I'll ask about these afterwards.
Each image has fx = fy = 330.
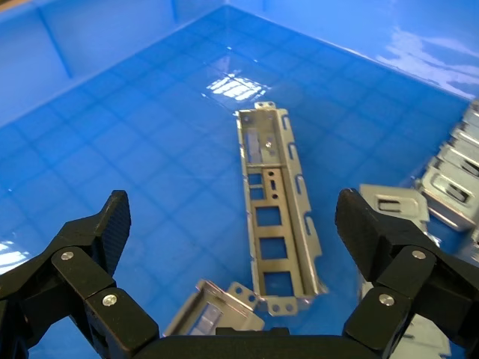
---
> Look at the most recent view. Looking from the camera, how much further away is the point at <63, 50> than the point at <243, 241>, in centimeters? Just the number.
6.0
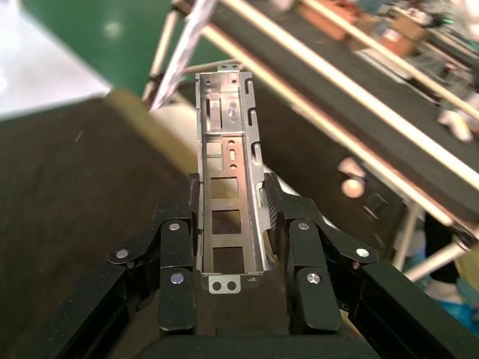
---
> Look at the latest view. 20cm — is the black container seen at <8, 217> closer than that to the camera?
no
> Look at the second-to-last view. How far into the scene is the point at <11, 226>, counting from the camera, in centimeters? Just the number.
19.9
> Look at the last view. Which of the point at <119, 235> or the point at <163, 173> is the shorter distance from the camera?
point at <119, 235>
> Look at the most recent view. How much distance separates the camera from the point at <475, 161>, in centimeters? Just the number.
104.9
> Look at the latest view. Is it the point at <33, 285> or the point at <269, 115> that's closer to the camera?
point at <33, 285>
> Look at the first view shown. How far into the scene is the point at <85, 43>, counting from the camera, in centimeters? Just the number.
26.6
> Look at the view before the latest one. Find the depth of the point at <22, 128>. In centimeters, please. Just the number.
24.9
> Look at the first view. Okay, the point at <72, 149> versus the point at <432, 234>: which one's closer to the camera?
point at <432, 234>
